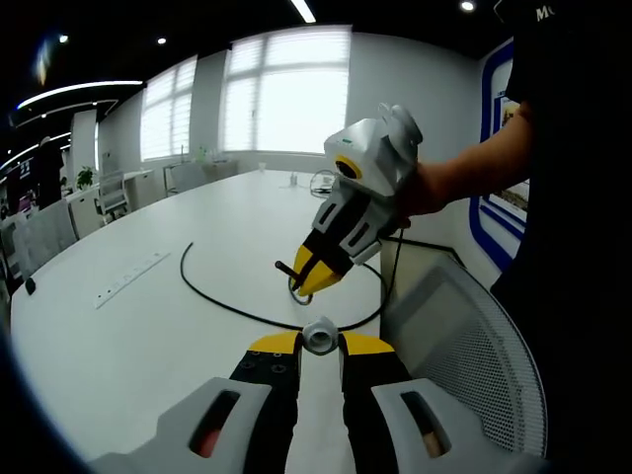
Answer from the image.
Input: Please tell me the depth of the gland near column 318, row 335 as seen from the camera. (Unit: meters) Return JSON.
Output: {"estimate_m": 0.13}
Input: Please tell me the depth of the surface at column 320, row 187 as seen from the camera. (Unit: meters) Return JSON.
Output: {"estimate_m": 1.37}
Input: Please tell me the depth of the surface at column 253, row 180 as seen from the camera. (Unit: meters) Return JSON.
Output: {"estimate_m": 1.56}
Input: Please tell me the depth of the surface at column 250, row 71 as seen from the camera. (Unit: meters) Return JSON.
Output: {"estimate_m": 2.03}
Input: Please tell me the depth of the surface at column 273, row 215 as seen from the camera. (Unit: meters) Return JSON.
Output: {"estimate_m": 0.83}
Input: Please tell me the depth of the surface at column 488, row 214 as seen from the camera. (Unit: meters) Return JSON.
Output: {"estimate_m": 1.54}
